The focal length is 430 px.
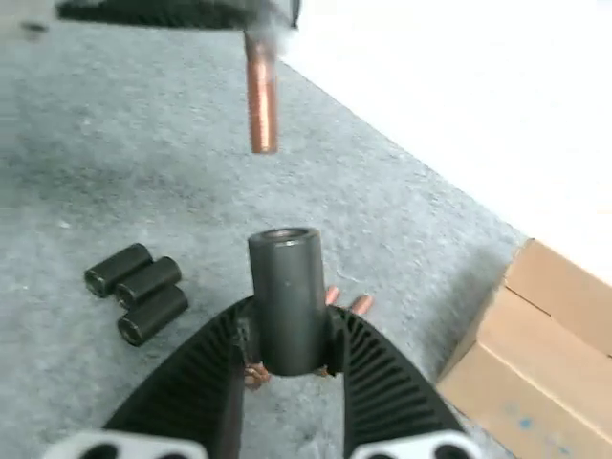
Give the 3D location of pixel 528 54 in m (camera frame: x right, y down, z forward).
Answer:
(0.199, -0.165, 0.407)

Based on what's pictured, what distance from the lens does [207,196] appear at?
0.330 meters

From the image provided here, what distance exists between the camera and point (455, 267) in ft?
1.202

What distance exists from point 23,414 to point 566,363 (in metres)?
0.336

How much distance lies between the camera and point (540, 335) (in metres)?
0.333

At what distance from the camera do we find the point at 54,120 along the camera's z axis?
1.116 feet

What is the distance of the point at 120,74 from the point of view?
0.426 m

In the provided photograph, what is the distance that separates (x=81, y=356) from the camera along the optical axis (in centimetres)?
20.9

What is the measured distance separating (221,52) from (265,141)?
1.569 feet

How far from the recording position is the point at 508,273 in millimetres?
300

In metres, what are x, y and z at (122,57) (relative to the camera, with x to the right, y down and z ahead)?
(-0.202, -0.180, 0.452)

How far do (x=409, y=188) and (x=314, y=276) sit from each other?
1.144 feet

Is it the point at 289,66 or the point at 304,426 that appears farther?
the point at 289,66

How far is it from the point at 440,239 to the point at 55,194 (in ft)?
0.997

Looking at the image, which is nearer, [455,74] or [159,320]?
[159,320]

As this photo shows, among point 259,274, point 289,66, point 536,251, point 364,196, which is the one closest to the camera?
point 259,274

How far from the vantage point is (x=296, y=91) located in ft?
1.772

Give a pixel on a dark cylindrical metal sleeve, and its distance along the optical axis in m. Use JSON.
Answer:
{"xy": [285, 292], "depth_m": 0.112}
